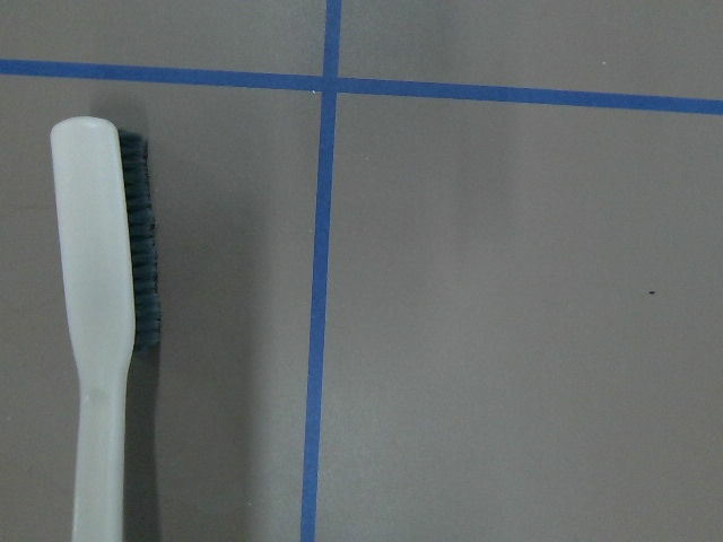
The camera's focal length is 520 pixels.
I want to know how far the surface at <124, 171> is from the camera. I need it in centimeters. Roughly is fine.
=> Maybe 34 cm.
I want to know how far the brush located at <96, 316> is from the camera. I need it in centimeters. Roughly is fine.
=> Maybe 30 cm.
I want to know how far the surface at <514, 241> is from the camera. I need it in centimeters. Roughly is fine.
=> Maybe 36 cm.
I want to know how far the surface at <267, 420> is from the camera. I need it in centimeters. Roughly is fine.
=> Maybe 36 cm.
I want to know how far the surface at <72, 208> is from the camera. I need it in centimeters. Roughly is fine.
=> Maybe 30 cm.
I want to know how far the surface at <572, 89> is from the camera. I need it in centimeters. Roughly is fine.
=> Maybe 36 cm.
